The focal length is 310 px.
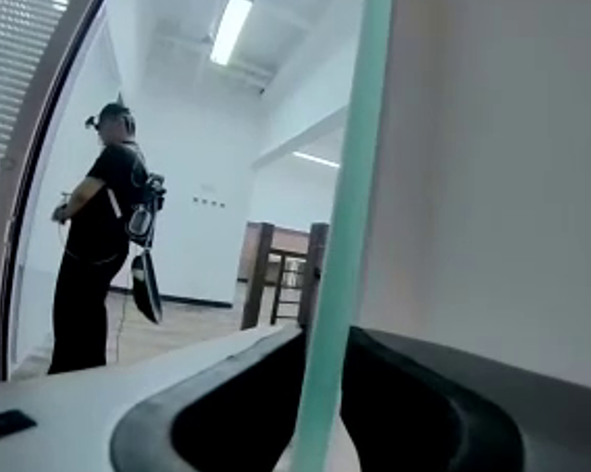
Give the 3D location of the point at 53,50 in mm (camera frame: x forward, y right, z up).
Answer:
(608, -625, 426)

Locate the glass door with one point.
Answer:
[371,55]

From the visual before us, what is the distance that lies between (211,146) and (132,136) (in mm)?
2748

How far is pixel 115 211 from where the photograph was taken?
5.124 ft

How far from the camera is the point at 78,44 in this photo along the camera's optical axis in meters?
0.644

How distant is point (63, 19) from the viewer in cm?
60.4

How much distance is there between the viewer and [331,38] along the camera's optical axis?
2485 millimetres

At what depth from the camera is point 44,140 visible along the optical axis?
0.663m

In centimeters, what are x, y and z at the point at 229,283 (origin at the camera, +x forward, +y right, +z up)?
(468.7, -96.0, -71.0)

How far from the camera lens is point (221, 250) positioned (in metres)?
4.590

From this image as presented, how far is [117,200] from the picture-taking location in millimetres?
1559

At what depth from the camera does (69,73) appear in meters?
0.660
